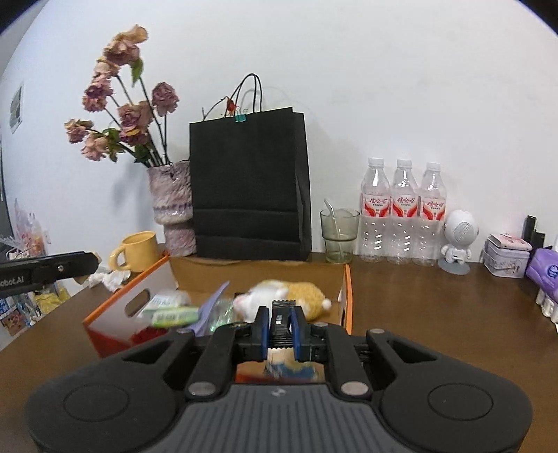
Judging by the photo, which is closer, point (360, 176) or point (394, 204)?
point (394, 204)

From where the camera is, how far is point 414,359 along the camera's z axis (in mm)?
71

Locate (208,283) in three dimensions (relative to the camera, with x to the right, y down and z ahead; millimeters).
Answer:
(-134, 60, 466)

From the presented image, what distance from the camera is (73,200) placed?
908mm

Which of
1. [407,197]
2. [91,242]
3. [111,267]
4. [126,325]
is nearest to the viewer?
[126,325]

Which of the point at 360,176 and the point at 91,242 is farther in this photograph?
the point at 91,242

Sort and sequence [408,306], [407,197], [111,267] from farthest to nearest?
[111,267]
[407,197]
[408,306]

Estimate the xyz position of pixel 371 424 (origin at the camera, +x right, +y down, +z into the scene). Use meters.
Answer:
(0.019, 0.036, 0.043)

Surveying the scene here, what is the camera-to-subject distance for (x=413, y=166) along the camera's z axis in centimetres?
49.8

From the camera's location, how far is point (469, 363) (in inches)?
9.99

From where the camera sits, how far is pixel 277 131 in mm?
454

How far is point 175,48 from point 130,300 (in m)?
0.69

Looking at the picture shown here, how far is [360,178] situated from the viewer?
55.0 cm

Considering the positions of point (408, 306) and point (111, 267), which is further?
point (111, 267)

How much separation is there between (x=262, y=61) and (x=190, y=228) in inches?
18.17

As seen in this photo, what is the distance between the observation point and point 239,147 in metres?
0.50

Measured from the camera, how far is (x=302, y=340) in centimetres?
9.4

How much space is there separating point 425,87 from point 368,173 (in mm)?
249

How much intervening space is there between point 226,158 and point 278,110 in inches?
5.92

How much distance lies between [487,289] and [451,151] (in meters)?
0.31

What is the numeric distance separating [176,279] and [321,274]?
0.915ft

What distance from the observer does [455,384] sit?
0.05 metres

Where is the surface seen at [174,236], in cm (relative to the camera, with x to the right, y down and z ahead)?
(-27.3, -3.7, 63.0)
